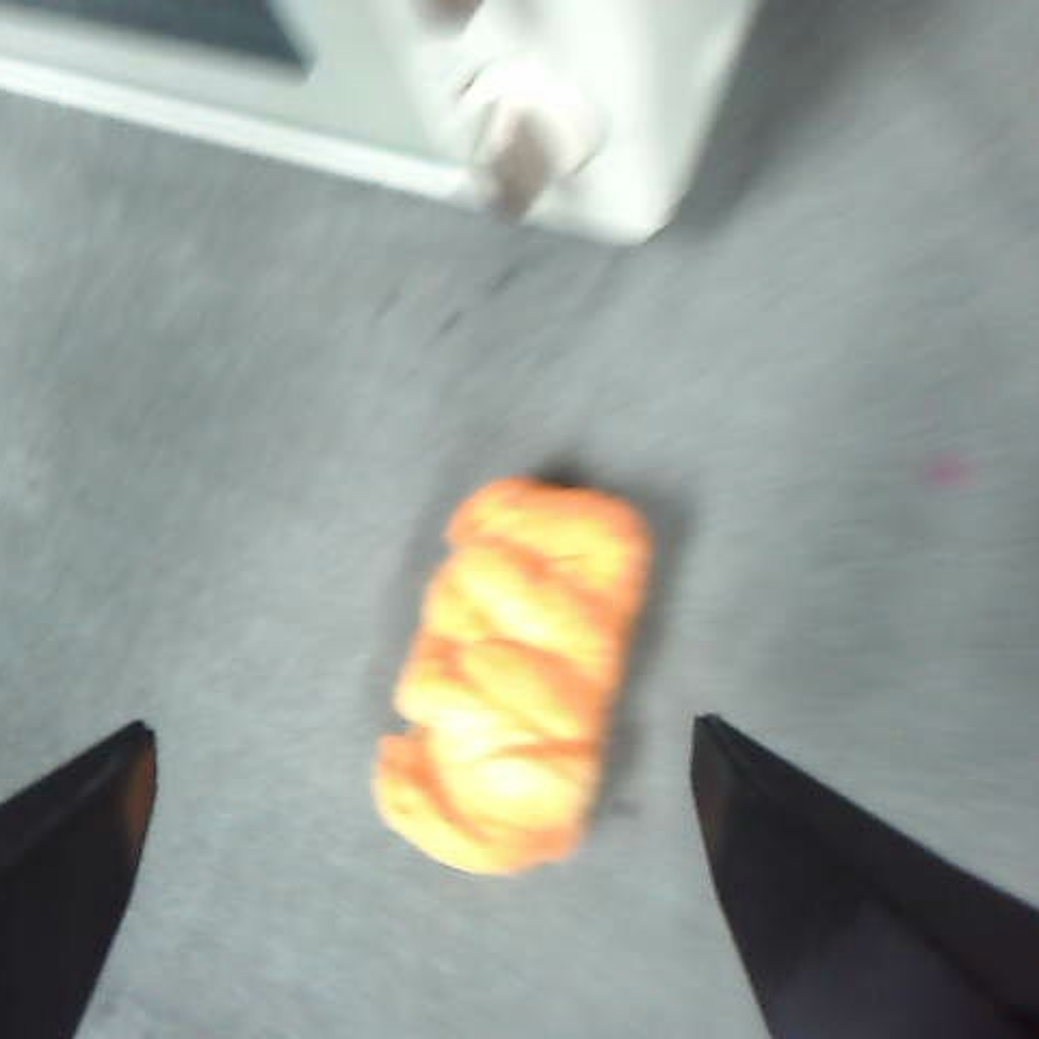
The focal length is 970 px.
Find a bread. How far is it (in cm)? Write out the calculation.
Pixel: (518, 672)
Opposite edges: (464, 868), (558, 485)
Size in the image = sqrt((558 - 464)^2 + (868 - 485)^2) = 394 px
Real size: about 10.8 cm
Depth = focal length * real size / size in the image = 970 * 10.8 / 394 = 26.6 cm
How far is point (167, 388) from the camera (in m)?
0.354
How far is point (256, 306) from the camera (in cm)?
35.3
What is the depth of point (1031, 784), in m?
0.256
